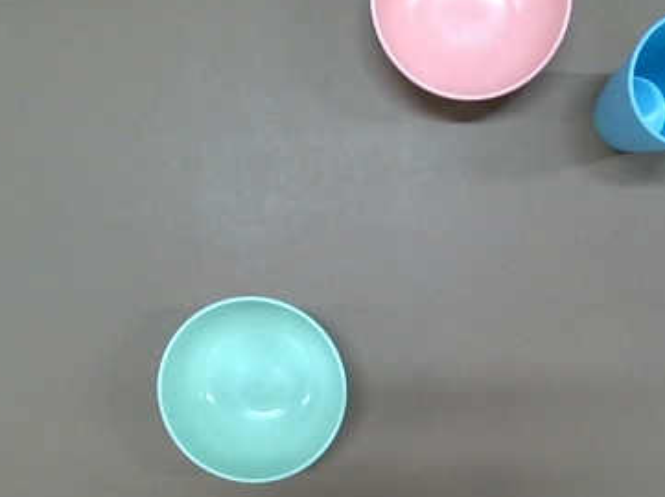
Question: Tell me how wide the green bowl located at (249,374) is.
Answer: 5.3 inches

